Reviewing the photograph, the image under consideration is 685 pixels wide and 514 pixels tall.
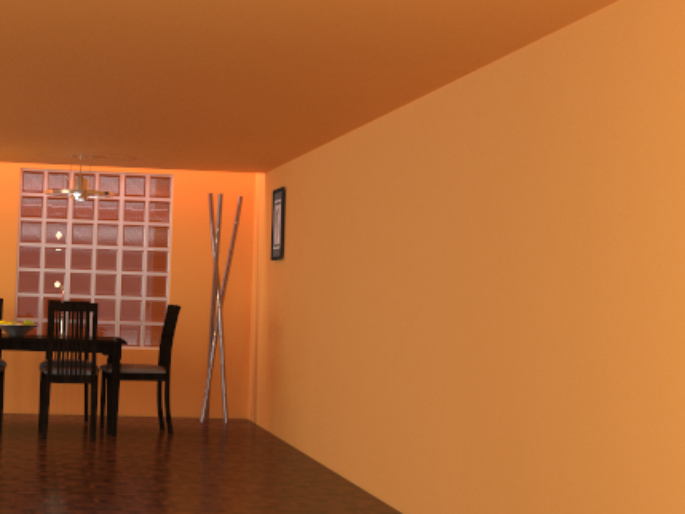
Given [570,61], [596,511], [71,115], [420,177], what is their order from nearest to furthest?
[596,511] → [570,61] → [420,177] → [71,115]

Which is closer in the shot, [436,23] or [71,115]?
[436,23]

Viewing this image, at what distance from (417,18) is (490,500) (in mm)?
1669

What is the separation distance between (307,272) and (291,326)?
0.56m

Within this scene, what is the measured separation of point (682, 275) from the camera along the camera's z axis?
11.5 feet

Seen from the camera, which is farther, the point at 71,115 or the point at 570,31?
the point at 71,115

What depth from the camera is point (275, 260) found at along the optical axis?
9170 mm

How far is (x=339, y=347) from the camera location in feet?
23.7

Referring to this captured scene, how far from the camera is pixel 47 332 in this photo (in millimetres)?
9252

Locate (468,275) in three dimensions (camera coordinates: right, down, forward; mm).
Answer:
(448, 64, 5164)

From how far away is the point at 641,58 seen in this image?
12.4ft

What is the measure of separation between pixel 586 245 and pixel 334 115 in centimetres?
260

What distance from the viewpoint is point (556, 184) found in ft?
14.3

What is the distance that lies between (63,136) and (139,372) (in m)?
1.74

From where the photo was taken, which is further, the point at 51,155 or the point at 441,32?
the point at 51,155

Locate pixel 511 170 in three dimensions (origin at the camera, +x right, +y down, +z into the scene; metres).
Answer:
(0.55, -0.29, 4.74)

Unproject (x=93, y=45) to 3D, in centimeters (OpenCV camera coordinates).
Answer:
(-85, -72, 476)

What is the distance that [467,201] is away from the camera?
521cm

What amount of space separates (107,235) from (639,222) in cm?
659

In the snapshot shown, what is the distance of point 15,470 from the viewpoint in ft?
22.1

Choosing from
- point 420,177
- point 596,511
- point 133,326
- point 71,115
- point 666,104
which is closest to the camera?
point 666,104

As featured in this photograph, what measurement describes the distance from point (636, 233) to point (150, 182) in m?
6.56

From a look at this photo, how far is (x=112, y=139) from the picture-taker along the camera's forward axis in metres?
7.75
